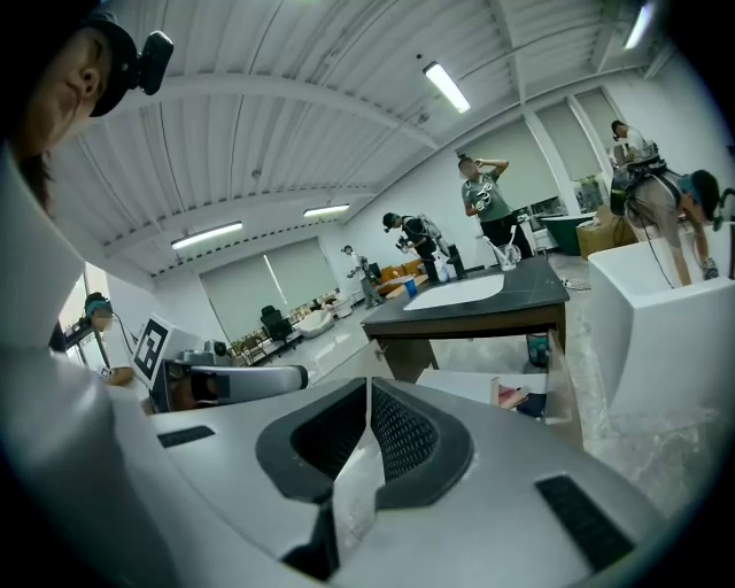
- Which is further into the scene, point (267, 188) or point (465, 218)?
= point (465, 218)
- I'm checking: point (257, 360) further than 2 meters from the camera? (Y/N)
= Y
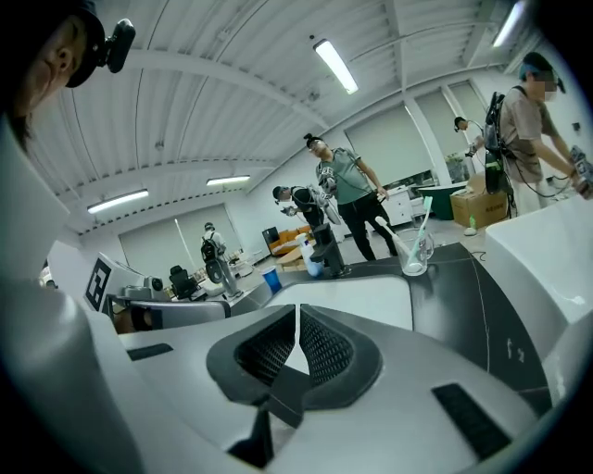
- Which is further into the scene, point (290, 286) or point (180, 226)?
= point (180, 226)
- I'm checking: point (268, 152) further than 8 meters from the camera? (Y/N)
= N
